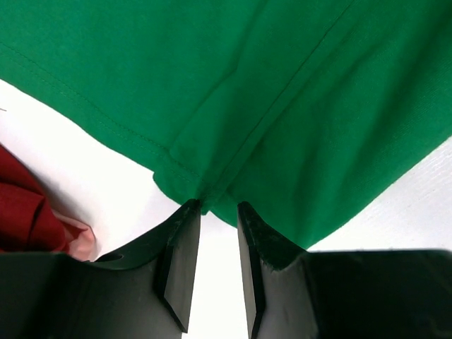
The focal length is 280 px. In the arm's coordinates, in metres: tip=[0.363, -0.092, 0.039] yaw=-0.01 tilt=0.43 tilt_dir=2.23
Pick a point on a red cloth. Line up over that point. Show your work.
Red cloth: pixel (30, 227)
Where the gripper would land: (224, 189)
Error right in the image ≈ -0.144 m
Error up in the image ≈ -0.047 m
Image right, in the arm's axes = (cos(yaw), sin(yaw)) = (cos(-0.01), sin(-0.01)) = (1.000, -0.010)
Image up, in the arm's axes = (-sin(yaw), cos(yaw)) = (0.010, 1.000)
Move = error right · image right + error up · image up = -0.144 · (1.000, -0.010) + (-0.047) · (0.010, 1.000) = (-0.144, -0.046) m
Goal = tip + move = (0.363, -0.092) + (-0.144, -0.046) = (0.219, -0.138) m
Length of the move = √((-0.144)² + (-0.046)²) = 0.151 m
Lined up already (within 0.02 m)? 0.151 ≥ 0.02, so no
